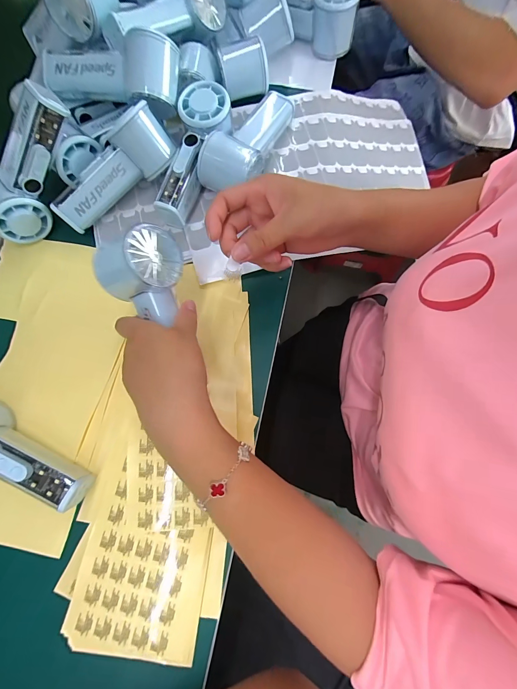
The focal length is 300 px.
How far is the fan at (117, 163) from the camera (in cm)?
34.1
